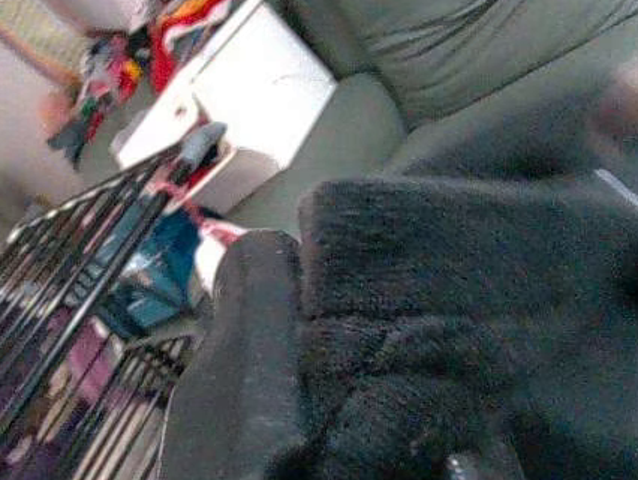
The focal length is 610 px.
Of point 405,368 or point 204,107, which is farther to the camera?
point 204,107

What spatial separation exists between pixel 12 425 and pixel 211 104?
0.741 m

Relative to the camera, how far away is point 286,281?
0.071 metres

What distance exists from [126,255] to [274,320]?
0.638 meters

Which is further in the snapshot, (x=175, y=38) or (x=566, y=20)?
(x=175, y=38)

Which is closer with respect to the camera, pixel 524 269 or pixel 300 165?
pixel 524 269

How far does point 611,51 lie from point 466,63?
0.262 meters

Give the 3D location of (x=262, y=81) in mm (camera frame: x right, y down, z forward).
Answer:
(-120, -335, 1272)

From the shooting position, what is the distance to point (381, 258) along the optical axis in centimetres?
6.5

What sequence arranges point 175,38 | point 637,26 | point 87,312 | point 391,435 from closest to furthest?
point 391,435 → point 87,312 → point 637,26 → point 175,38

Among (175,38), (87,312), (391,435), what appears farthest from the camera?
(175,38)

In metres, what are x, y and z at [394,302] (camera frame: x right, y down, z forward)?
(0.008, 0.006, 0.064)

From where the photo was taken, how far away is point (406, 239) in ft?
0.218

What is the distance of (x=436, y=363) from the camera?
0.063m

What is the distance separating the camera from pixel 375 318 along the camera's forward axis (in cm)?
6.4

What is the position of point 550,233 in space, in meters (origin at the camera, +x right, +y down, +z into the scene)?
(0.028, -0.001, 0.077)

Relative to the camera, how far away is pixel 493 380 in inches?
2.57

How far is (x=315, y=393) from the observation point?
6.1cm

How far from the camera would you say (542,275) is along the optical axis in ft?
0.246

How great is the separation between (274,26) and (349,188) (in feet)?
4.512

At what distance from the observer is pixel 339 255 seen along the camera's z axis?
65 millimetres
